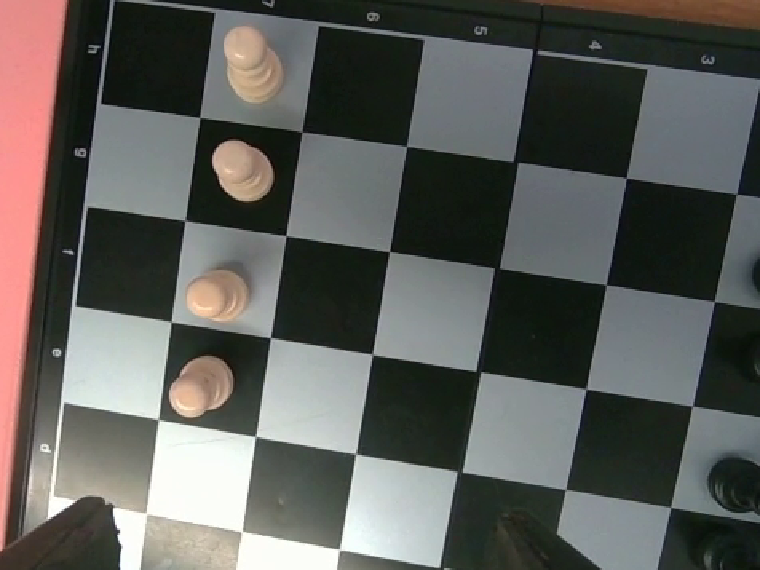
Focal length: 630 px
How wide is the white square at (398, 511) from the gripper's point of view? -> 31 millimetres.
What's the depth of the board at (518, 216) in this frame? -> 185 millimetres.
